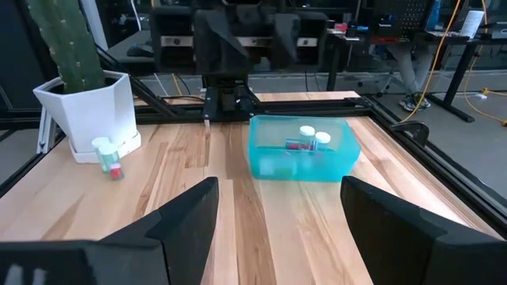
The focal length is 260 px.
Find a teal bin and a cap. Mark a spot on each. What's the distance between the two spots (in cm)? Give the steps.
Teal bin: at (322, 163), depth ≈ 41.3 cm
Cap: at (322, 137), depth ≈ 43.8 cm
Offset across the image ≈ 4.3 cm
Depth offset = 43.8 − 41.3 = 2.5 cm
Total distance = √(offset across the image² + depth offset²) = √(4.3² + 2.5²) = 5.0 cm
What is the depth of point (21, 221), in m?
0.344
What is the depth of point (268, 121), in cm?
49.9
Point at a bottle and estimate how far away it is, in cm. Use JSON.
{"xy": [108, 150], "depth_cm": 39.6}
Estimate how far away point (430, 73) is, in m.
2.743
